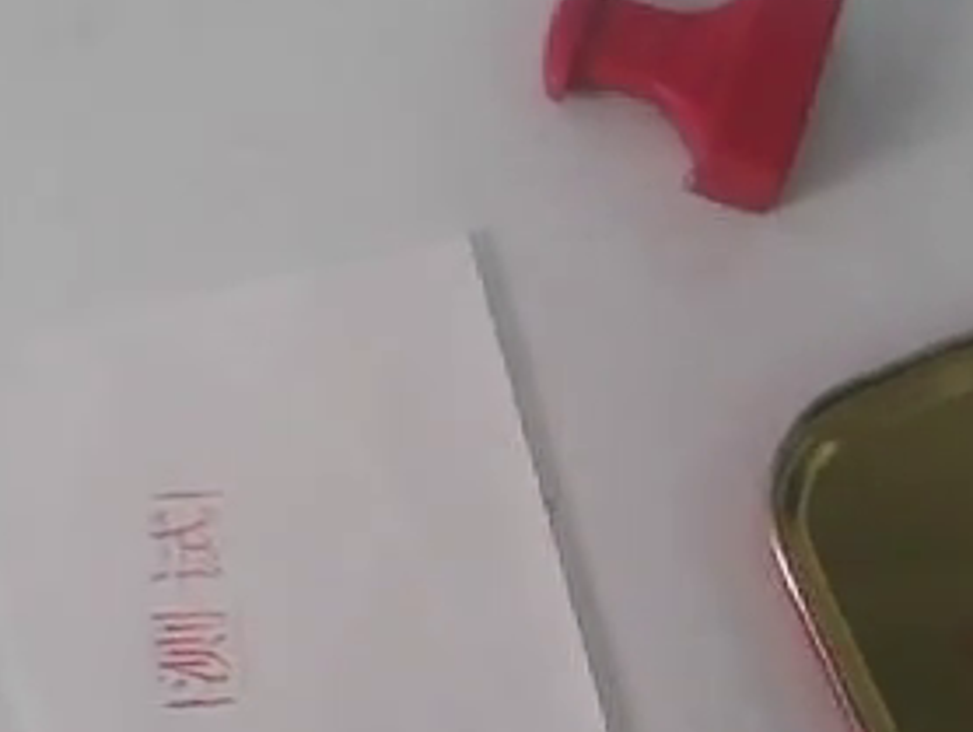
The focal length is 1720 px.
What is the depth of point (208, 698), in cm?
32.2
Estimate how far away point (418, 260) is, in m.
0.342
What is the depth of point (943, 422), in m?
0.345
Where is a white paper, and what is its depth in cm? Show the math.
Pixel: (281, 586)
Edge pixels: (27, 722), (566, 598)
Size in pixels = √((566 - 27)² + (722 - 598)²) = 553 px
Real size ≈ 10.4 cm
Distance = focal length × real size / size in pixels = 1720 × 10.4 / 553 = 32.3 cm
